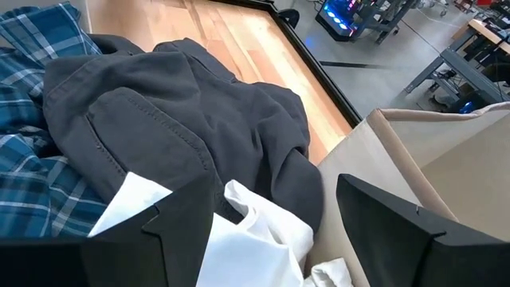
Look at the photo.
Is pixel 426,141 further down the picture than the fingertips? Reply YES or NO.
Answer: NO.
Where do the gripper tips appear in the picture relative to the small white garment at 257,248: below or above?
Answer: The gripper tips appear above the small white garment at 257,248 in the picture.
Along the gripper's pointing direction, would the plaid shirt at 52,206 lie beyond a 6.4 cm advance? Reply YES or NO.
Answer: NO
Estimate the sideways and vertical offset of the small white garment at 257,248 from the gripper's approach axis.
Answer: Move the gripper 0.4 in to the left and 2.1 in down.
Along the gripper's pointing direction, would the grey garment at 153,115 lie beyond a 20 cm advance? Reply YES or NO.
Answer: NO
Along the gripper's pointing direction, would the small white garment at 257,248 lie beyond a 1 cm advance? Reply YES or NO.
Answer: YES
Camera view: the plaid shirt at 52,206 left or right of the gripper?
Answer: Left, as far as I can tell.
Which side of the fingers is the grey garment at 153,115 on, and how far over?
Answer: Should be 3.4 in to the left.
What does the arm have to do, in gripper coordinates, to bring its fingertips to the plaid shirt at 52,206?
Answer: Using the gripper's own axes, the move from the fingertips to the plaid shirt at 52,206 is 5.1 in to the left, 1.3 in down and 1.2 in forward.
